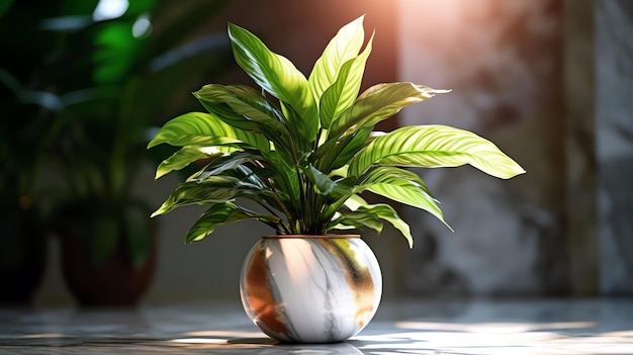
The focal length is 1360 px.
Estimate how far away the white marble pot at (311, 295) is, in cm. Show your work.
Endpoints: (239, 289), (382, 289)
Physical size ≈ 18.0 cm
Apparent size = 382 - 239 = 143 px
Depth = focal length × physical size / apparent size = 1360 × 18.0 / 143 = 171.2 cm
